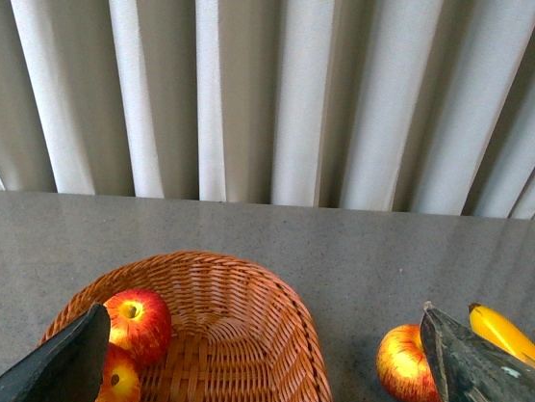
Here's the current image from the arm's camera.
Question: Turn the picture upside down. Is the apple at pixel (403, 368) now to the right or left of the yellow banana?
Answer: right

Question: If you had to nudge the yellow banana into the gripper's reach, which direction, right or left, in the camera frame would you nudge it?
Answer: left

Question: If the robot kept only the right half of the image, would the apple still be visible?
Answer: yes

